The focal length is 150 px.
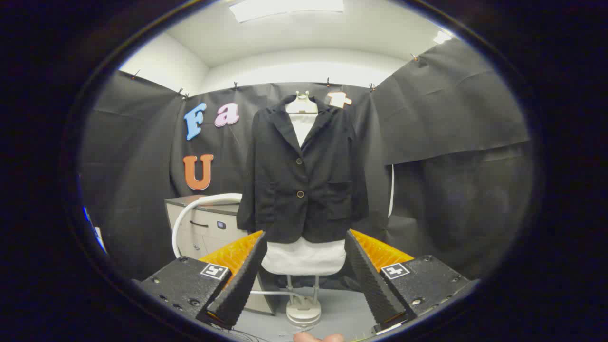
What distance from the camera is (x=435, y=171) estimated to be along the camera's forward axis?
55.8 centimetres

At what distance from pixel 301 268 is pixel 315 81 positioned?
146.9 centimetres

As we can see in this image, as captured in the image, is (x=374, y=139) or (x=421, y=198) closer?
(x=421, y=198)

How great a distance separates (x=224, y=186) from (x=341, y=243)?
87.7 cm

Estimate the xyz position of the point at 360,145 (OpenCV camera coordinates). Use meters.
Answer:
(0.366, -0.220, 1.013)

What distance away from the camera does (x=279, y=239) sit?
1.577 feet

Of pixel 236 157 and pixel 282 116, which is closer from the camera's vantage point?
pixel 282 116

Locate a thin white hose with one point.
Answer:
[270, 292]

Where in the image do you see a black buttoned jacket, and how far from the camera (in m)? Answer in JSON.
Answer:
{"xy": [304, 176], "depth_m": 0.514}

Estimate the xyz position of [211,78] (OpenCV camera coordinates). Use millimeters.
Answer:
(-1258, -1402, 1270)

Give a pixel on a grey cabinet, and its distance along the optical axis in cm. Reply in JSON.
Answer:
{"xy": [204, 228], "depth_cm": 51.3}

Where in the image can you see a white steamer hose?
[180, 219]

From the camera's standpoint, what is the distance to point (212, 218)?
515 mm

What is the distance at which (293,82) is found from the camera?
1.01 metres

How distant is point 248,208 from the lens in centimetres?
50.4

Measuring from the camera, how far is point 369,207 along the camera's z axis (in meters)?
0.94

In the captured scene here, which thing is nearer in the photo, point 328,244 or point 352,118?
point 328,244

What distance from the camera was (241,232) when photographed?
514 mm

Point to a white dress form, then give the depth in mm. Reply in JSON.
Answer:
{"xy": [304, 259], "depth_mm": 477}

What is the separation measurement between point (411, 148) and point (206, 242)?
1.17 metres

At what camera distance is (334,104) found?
1016 millimetres

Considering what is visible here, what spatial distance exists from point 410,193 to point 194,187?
1.50m
